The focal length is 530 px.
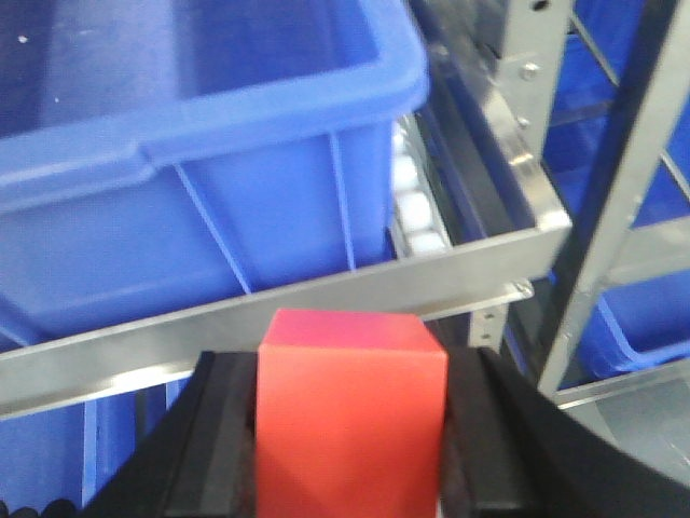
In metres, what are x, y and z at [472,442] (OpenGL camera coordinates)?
(0.020, -0.033, -0.087)

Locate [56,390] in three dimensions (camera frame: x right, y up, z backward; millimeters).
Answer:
(-202, -102, -368)

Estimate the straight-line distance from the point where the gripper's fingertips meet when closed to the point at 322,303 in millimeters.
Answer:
237

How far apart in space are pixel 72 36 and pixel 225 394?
1.755 ft

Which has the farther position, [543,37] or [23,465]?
[23,465]

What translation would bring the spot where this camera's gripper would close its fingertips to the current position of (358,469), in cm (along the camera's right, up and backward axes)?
(0.2, -1.1, 2.4)

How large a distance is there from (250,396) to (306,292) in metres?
0.242

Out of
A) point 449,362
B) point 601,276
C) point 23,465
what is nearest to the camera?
point 449,362

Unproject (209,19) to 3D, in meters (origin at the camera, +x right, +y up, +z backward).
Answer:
(-0.133, 0.214, -0.510)

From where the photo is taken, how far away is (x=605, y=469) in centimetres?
7.5

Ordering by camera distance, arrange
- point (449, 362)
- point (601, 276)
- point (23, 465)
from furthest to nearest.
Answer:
point (23, 465) → point (601, 276) → point (449, 362)

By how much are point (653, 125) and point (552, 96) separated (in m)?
0.097

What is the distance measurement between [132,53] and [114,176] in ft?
1.134

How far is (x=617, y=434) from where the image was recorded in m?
1.001

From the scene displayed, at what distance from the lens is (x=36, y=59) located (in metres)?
0.499

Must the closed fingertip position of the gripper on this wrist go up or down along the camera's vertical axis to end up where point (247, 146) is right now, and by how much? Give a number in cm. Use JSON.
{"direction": "up", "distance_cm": 6.9}

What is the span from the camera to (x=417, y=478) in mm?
98

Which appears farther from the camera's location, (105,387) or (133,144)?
(105,387)

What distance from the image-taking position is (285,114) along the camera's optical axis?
20.5cm

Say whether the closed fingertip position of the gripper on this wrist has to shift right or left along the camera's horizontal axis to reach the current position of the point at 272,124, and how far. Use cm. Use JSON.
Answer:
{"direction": "left", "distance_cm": 3.0}

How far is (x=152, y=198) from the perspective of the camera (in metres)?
0.242

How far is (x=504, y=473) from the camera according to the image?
0.081m

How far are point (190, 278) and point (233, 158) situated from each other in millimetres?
110

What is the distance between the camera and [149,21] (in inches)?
20.35

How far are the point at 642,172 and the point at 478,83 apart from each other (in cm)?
19.9

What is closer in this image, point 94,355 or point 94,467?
point 94,355

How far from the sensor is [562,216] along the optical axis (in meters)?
0.342
